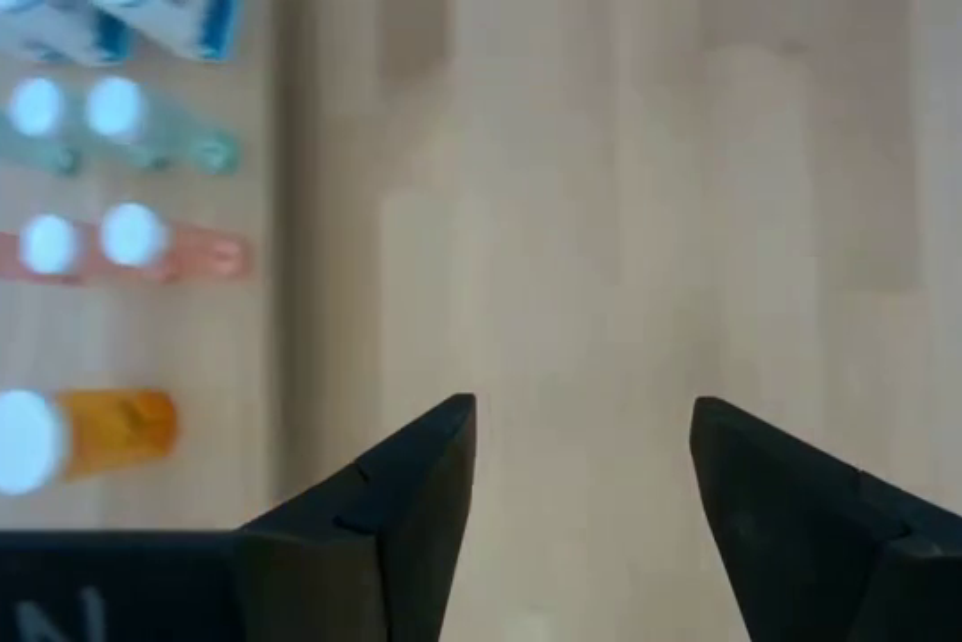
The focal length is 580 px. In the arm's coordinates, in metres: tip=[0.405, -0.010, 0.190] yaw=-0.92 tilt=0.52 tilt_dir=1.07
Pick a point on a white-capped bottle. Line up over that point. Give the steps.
White-capped bottle: pixel (134, 116)
Spot straight below the gripper: (642, 410)
Error right in the picture ≈ -0.205 m
Error up in the picture ≈ 0.126 m
Picture right, in the arm's axes = (cos(yaw), sin(yaw)) = (cos(-0.92), sin(-0.92)) = (0.606, -0.796)
Picture up, in the arm's axes = (-sin(yaw), cos(yaw)) = (0.796, 0.606)
Move = error right × picture right + error up × picture up = -0.205 × (0.606, -0.796) + 0.126 × (0.796, 0.606) = (-0.024, 0.240) m
New position = tip + move = (0.405, -0.010) + (-0.024, 0.240) = (0.381, 0.230) m
Distance to move = √((-0.024)² + 0.240²) = 0.241 m
Already lined up (within 0.02 m)? 0.241 ≥ 0.02, so no
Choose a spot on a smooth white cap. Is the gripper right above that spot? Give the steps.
Smooth white cap: pixel (52, 238)
Spot straight below the gripper: (642, 410)
Error right in the picture ≈ -0.249 m
Error up in the picture ≈ 0.076 m
Picture right, in the arm's axes = (cos(yaw), sin(yaw)) = (cos(-0.92), sin(-0.92)) = (0.606, -0.796)
Picture up, in the arm's axes = (-sin(yaw), cos(yaw)) = (0.796, 0.606)
Move = error right × picture right + error up × picture up = -0.249 × (0.606, -0.796) + 0.076 × (0.796, 0.606) = (-0.090, 0.244) m
New position = tip + move = (0.405, -0.010) + (-0.090, 0.244) = (0.315, 0.234) m
Distance to move = √((-0.090)² + 0.244²) = 0.260 m
Lined up (within 0.02 m)? 0.260 ≥ 0.02, so no
